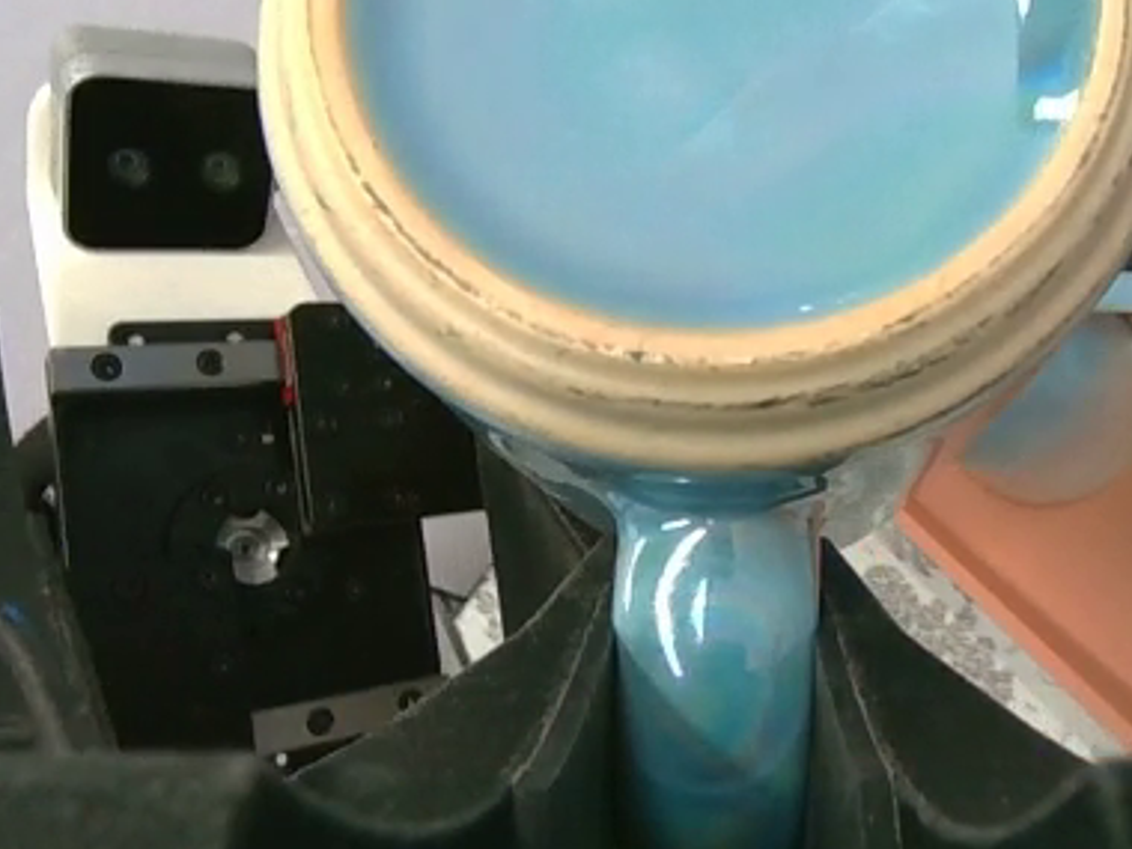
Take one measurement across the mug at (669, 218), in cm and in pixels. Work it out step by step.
Actual span ≈ 7.0 cm
Edges: (263, 4), (998, 391)
Span in pixels = √((998 - 263)² + (391 - 4)²) = 831 px
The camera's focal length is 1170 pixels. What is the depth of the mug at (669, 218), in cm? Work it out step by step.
Distance from the camera = focal length × actual span / span in pixels = 1170 × 7.0 / 831 = 9.9 cm
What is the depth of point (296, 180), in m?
0.097
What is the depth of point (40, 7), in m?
0.534
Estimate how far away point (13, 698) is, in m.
0.195
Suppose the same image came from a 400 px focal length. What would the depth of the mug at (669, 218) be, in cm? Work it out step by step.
Distance from the camera = focal length × actual span / span in pixels = 400 × 7.0 / 831 = 3.4 cm
